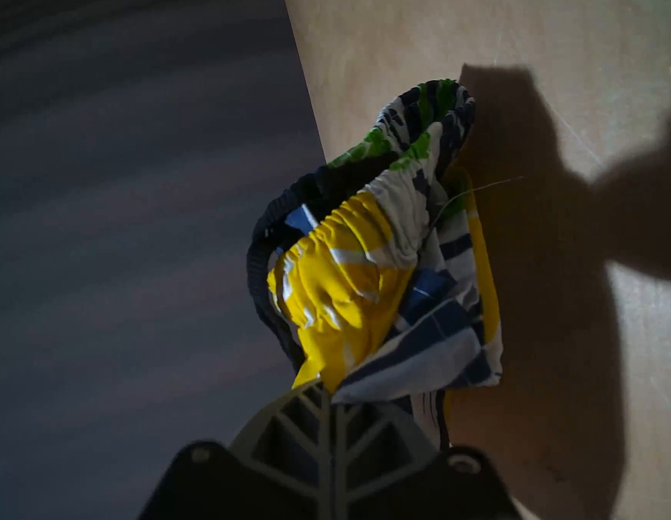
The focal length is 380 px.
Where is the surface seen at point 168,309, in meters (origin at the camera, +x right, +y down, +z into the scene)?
(-0.389, 0.113, 0.844)

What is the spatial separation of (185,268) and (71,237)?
0.27 m

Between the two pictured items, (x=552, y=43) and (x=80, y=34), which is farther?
(x=80, y=34)

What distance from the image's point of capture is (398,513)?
0.06 meters

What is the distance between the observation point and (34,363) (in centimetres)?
77.8

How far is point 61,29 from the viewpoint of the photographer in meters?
0.74

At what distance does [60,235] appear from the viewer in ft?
2.54

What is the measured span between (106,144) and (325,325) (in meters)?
0.90

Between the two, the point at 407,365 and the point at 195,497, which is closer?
the point at 195,497

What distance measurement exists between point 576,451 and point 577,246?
10.3 cm

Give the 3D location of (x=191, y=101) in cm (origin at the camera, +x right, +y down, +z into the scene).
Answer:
(-32.9, -36.4, 82.9)

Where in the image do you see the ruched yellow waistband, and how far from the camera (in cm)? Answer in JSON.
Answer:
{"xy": [351, 283], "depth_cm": 10.0}

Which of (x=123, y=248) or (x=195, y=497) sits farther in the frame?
(x=123, y=248)

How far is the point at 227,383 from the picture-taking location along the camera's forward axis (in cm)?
89.3

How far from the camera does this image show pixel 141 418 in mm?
849

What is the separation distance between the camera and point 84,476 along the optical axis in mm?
823

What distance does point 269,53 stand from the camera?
86.6cm
